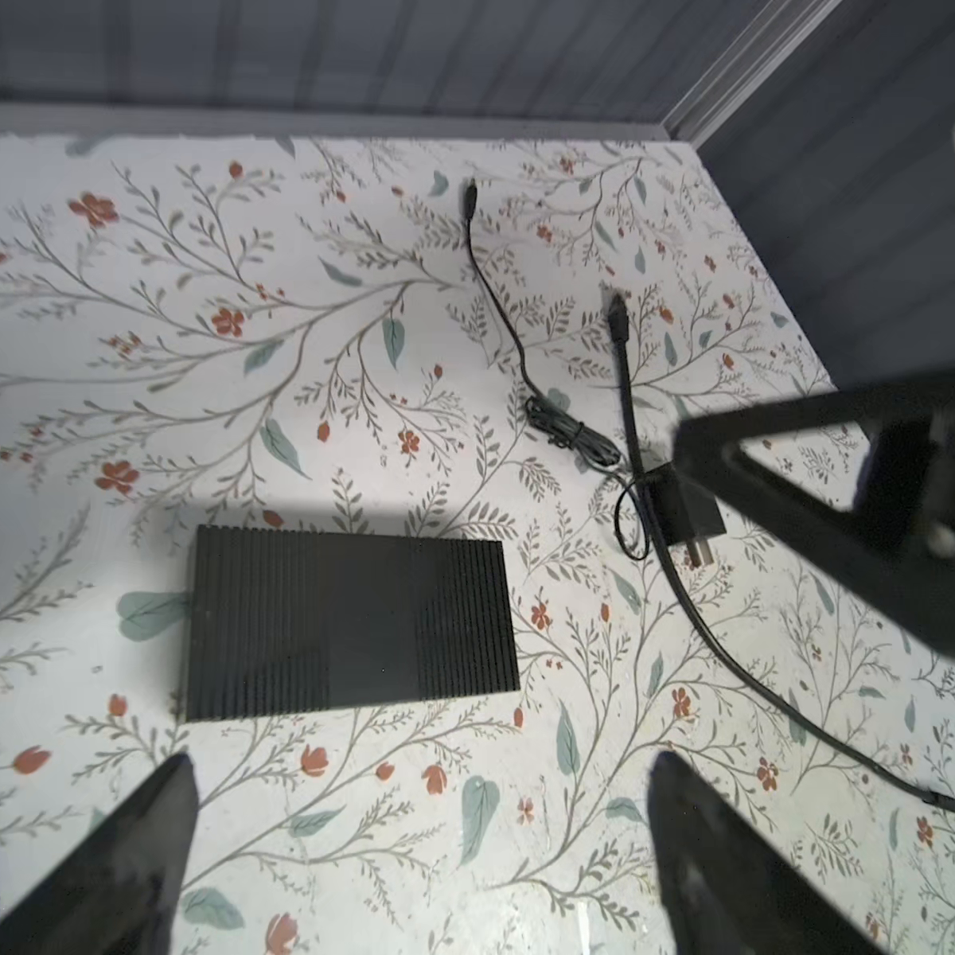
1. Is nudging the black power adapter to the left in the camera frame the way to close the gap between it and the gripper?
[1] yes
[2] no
1
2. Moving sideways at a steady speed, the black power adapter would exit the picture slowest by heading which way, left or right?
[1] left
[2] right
1
